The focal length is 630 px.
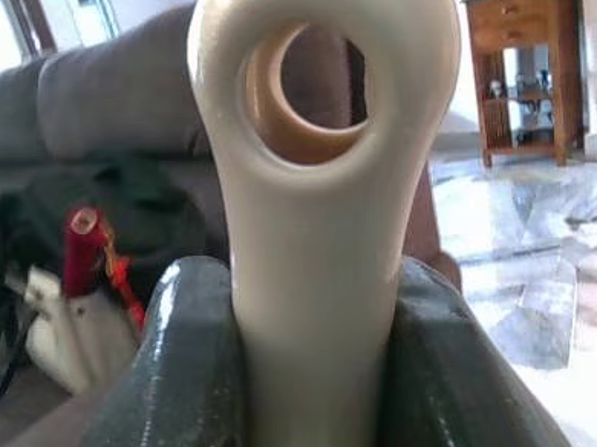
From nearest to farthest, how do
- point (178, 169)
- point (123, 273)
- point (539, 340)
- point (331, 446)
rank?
point (331, 446) → point (123, 273) → point (178, 169) → point (539, 340)

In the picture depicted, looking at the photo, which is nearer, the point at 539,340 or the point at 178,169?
the point at 178,169

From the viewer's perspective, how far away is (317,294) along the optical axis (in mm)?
70

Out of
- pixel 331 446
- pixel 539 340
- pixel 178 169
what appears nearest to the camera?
pixel 331 446

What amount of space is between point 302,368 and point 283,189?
0.075 ft

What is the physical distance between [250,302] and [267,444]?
2.0 cm

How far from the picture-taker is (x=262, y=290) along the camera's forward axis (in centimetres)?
7.2

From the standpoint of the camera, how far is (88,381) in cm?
81.6

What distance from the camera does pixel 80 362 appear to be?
812 mm

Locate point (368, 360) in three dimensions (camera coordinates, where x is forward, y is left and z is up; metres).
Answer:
(0.077, -0.009, -0.017)

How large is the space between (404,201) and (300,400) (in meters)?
0.03

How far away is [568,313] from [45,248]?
48.81 inches

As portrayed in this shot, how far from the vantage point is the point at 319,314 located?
0.07 metres

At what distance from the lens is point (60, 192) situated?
843 millimetres

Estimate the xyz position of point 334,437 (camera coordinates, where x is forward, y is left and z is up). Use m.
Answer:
(0.080, -0.005, -0.028)

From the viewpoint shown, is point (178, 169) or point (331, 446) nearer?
point (331, 446)

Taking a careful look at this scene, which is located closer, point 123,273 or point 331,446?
point 331,446

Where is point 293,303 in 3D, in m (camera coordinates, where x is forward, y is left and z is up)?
(0.071, 0.001, -0.009)

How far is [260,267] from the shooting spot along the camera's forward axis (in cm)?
7.1

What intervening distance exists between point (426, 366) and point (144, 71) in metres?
0.89

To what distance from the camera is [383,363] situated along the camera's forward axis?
79 mm

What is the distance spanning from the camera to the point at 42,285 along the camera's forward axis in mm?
843
